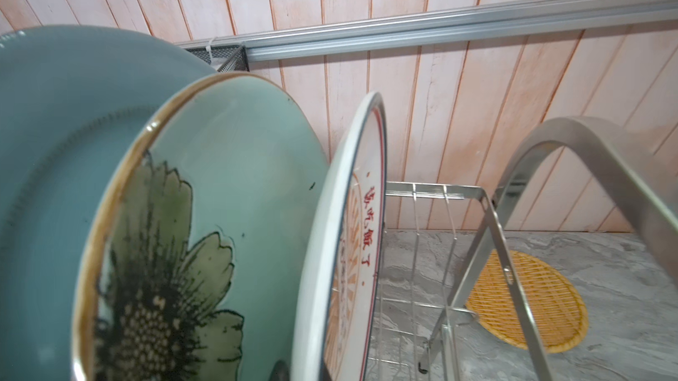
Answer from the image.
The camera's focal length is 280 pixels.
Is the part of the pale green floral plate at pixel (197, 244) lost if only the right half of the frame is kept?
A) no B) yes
B
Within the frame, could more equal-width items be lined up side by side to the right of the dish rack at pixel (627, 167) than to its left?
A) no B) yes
A
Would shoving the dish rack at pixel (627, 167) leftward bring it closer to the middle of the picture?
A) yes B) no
A
